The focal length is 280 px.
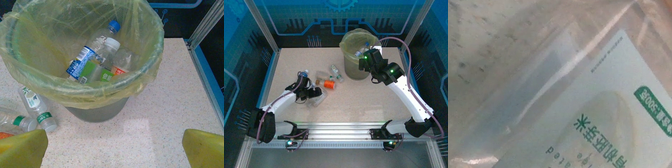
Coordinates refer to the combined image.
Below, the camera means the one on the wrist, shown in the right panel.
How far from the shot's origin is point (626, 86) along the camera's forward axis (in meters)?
0.108

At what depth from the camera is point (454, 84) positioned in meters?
0.132

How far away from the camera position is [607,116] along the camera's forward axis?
0.107 m

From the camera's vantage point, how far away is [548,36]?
0.488 feet

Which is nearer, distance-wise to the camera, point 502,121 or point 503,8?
point 502,121

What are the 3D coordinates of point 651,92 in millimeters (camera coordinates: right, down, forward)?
(36, 3, 113)

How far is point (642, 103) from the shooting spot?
11.2 cm

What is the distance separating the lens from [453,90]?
5.21 inches

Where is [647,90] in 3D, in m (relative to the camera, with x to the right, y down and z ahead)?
(0.034, 0.003, 0.112)

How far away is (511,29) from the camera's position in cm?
13.9

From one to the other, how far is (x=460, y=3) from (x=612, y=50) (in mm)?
74

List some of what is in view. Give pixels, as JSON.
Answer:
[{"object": "clear green-labelled bottle", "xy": [596, 138]}]

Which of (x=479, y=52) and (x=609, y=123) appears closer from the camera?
(x=609, y=123)

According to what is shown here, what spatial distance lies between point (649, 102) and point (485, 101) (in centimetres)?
7.8

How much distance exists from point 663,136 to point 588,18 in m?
0.058

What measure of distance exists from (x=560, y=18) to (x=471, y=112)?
0.068 m

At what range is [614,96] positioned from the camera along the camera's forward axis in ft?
0.350
